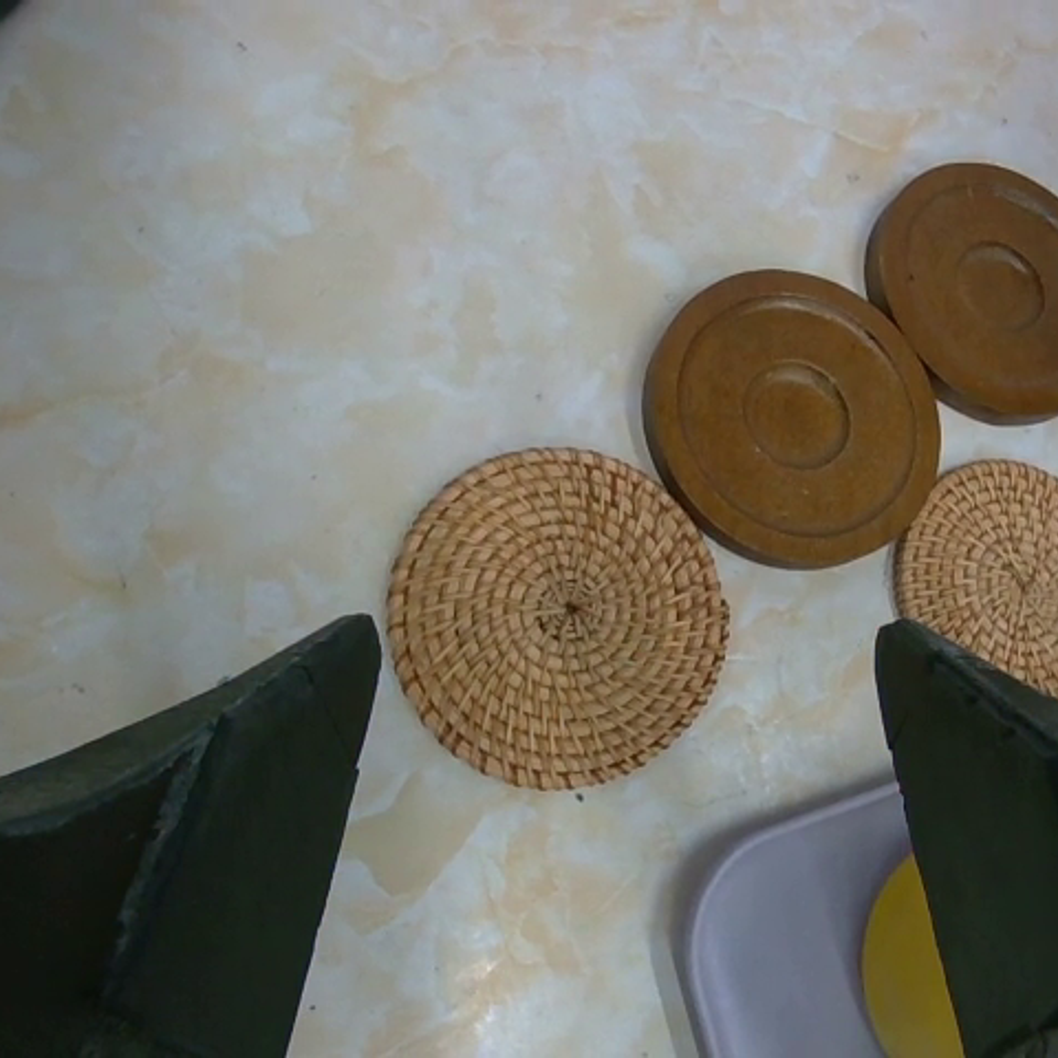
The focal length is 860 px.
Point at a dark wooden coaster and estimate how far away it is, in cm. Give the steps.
Pixel: (790, 402)
Endpoints: (681, 310), (901, 529)
Apparent size = sqrt((901 - 681)^2 + (529 - 310)^2) = 310 px
Physical size: about 10.9 cm
Depth = focal length * physical size / apparent size = 860 * 10.9 / 310 = 30.2 cm
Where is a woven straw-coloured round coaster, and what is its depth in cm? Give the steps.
Pixel: (558, 611)
Endpoints: (435, 499), (673, 737)
Apparent size = sqrt((673 - 435)^2 + (737 - 499)^2) = 337 px
Physical size: about 10.5 cm
Depth = focal length * physical size / apparent size = 860 * 10.5 / 337 = 26.8 cm
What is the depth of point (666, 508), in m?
0.29
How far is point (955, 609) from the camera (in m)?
0.30
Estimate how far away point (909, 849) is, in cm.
27.8
